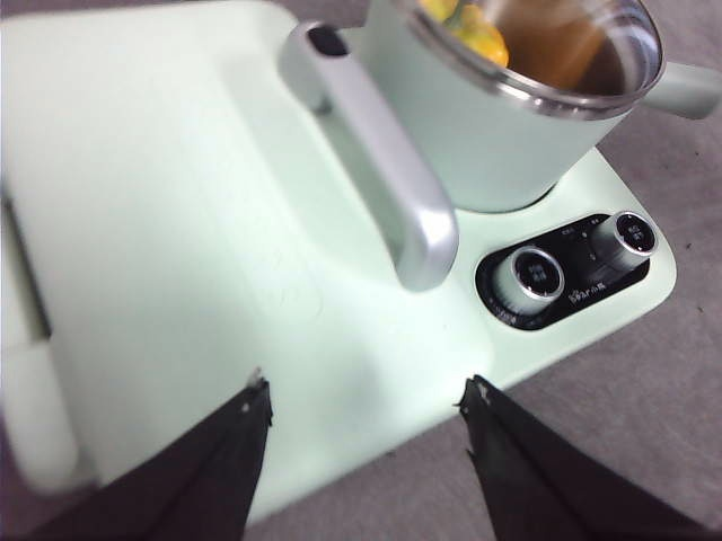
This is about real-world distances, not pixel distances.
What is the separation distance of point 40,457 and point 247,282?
9.2cm

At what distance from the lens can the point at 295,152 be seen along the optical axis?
24.9 cm

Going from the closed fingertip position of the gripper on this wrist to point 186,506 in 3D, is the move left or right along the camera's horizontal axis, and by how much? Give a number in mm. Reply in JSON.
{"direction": "left", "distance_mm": 29}

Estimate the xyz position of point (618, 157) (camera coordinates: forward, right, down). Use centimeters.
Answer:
(46.5, 22.5, -10.3)

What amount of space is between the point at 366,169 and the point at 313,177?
0.029 m

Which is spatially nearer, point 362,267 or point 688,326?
point 362,267

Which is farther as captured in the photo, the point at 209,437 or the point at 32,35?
the point at 32,35

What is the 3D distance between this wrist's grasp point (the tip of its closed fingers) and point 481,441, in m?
0.028

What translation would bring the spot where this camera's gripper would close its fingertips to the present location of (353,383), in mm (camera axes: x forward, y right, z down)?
(78, -7, 15)

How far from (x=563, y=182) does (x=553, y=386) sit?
135mm

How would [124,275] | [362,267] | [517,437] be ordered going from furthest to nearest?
[362,267]
[124,275]
[517,437]

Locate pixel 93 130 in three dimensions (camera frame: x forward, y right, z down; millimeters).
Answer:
(225, -121, -62)

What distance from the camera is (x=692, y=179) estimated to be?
18.86 inches

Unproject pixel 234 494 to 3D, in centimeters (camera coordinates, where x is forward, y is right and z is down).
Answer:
(9.7, -2.6, 4.2)

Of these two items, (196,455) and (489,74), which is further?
(489,74)

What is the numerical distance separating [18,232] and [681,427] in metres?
0.398

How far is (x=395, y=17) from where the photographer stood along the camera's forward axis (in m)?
0.248

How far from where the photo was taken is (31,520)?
0.645 feet

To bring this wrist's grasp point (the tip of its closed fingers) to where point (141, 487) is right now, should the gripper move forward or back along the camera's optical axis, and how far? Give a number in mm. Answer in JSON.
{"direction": "back", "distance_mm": 46}

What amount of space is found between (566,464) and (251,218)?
0.574 feet

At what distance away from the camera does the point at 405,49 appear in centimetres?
24.8

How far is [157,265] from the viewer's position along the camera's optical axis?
0.669 feet

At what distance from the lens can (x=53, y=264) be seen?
0.643ft

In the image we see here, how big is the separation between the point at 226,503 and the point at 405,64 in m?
0.219

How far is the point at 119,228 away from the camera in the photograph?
0.680 ft

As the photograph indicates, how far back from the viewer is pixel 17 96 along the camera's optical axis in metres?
0.224

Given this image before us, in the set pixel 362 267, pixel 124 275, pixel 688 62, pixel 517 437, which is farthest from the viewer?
pixel 688 62
